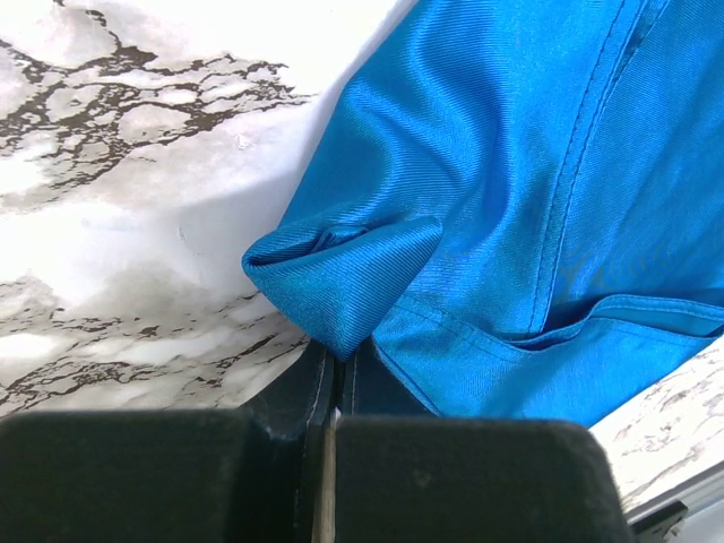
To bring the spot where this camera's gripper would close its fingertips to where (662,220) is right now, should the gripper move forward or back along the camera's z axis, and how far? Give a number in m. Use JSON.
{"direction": "forward", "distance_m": 0.047}

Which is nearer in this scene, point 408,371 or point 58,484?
point 58,484

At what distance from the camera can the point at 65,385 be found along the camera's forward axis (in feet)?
0.41

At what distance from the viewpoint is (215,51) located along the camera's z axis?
0.325 ft

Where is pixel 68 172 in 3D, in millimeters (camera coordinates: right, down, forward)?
(-67, -24, 99)

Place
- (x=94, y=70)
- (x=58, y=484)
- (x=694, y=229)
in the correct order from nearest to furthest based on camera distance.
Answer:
1. (x=58, y=484)
2. (x=94, y=70)
3. (x=694, y=229)

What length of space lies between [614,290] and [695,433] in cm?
26.5

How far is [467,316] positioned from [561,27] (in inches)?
3.96

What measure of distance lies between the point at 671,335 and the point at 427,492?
0.843 ft

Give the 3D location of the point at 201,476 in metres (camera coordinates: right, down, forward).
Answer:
(-0.012, 0.014, 0.031)

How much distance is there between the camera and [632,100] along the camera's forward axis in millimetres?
157

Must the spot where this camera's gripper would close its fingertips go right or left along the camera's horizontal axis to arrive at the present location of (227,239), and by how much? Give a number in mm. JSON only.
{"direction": "left", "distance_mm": 31}

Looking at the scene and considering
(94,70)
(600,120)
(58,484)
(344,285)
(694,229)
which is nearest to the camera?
(58,484)

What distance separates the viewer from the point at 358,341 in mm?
121

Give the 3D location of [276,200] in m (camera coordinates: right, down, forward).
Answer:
(-0.024, -0.021, 0.122)

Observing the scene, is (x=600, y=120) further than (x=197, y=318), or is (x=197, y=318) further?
(x=600, y=120)

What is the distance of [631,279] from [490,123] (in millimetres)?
123

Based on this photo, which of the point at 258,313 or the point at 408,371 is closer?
the point at 258,313

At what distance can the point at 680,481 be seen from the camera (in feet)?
1.39

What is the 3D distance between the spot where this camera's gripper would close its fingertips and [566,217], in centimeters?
9.4

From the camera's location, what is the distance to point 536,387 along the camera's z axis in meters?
0.21

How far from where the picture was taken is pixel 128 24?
90mm

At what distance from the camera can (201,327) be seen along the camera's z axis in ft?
0.43

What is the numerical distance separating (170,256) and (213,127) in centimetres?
3.6

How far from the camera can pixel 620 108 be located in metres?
0.16

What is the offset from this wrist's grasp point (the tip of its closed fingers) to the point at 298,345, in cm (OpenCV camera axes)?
(-1.6, 0.5, 0.1)
